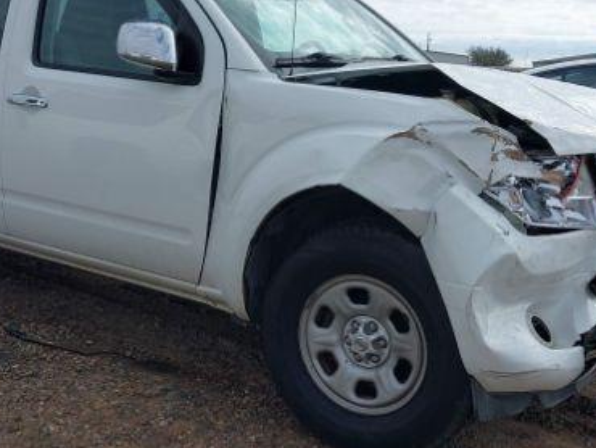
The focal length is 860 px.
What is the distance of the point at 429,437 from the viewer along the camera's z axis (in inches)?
122

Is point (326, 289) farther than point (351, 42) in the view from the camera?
No

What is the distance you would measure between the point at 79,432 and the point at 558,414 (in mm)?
2048

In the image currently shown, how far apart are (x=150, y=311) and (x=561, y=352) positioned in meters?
2.67

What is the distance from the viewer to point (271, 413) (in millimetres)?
3683

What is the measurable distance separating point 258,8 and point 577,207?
1697 millimetres

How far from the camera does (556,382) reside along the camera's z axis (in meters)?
2.89

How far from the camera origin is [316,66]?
3751 millimetres

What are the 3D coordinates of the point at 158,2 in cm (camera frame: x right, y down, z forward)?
(-62, -98, 379)

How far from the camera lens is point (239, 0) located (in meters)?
3.83

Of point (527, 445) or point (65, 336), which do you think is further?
point (65, 336)

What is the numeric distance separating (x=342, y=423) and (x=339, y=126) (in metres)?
1.11

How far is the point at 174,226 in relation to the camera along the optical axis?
3638 millimetres

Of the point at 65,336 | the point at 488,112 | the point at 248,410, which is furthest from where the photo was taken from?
the point at 65,336

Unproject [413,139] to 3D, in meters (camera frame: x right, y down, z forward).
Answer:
(0.39, -0.29, 2.97)

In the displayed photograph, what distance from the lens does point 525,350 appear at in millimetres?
2840

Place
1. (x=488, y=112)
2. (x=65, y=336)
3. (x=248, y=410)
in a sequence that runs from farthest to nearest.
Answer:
(x=65, y=336), (x=248, y=410), (x=488, y=112)

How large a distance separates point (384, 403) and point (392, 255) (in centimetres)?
56

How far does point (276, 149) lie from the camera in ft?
11.0

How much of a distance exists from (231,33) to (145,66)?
1.29 ft

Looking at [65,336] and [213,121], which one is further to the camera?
[65,336]

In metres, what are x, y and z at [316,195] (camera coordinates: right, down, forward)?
(0.07, -0.11, 3.28)

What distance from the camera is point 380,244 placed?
310cm
